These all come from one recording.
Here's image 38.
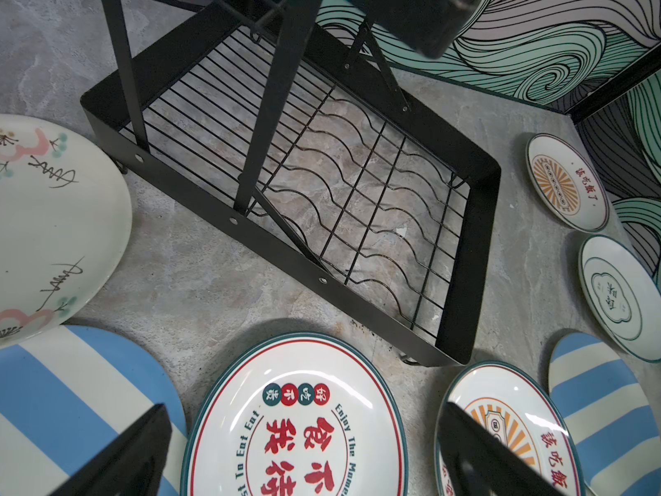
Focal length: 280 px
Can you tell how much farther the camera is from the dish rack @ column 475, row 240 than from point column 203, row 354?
about 121 mm
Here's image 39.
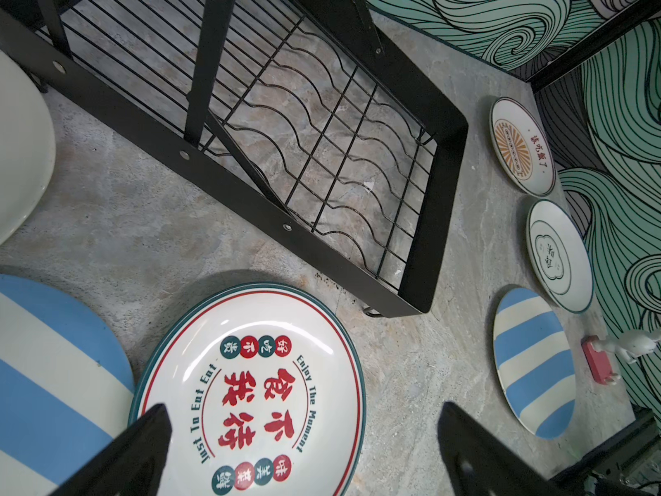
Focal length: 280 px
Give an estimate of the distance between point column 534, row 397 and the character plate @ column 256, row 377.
about 428 mm
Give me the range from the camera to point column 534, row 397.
about 439 mm
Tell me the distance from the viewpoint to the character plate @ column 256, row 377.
about 242 mm
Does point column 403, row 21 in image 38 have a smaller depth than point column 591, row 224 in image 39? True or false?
true
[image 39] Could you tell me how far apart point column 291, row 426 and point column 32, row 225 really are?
about 261 mm
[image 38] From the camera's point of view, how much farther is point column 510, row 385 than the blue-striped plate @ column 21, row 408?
about 179 mm
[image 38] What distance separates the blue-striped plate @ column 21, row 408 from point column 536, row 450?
about 523 mm
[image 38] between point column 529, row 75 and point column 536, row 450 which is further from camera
point column 529, row 75
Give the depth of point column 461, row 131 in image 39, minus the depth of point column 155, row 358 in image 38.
176 mm
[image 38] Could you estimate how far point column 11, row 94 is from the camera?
about 255 mm
